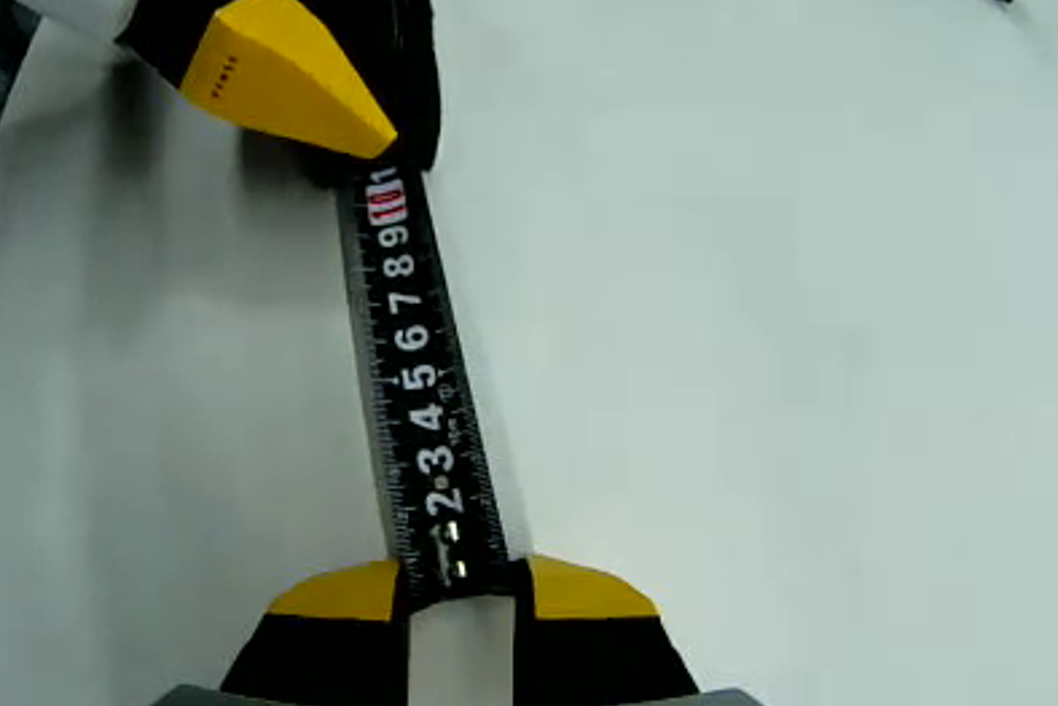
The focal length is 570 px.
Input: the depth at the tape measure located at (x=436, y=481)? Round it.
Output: 11 centimetres
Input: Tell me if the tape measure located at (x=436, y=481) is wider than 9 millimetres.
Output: yes
